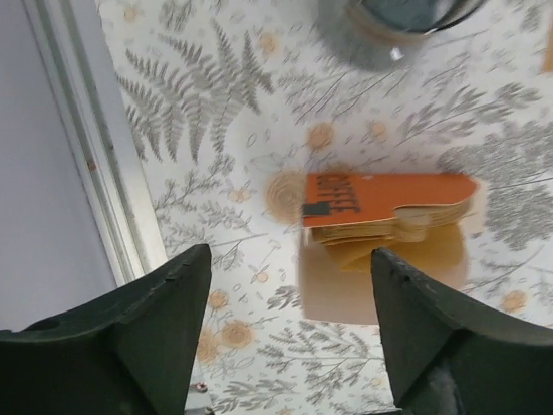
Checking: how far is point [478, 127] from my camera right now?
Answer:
0.295 m
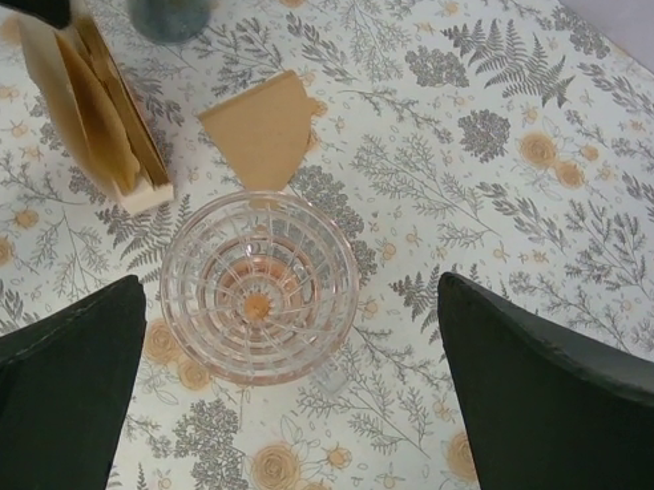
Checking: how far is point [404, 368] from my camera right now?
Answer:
0.482 m
